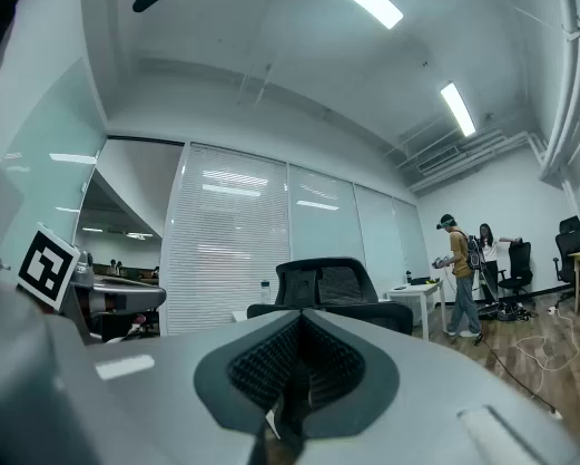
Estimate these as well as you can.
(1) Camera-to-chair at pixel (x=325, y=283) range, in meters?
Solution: Roughly 0.47m from the viewpoint.
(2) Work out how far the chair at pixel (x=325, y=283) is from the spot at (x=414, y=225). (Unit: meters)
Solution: They're about 3.46m apart.
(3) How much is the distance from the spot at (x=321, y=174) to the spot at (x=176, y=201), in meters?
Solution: About 1.67m apart.
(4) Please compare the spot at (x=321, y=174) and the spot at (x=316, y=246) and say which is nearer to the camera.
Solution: The spot at (x=316, y=246), I think.
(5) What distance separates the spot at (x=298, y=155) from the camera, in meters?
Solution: Somewhere near 2.02m.
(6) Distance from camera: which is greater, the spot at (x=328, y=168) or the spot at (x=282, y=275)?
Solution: The spot at (x=328, y=168), it's more distant.
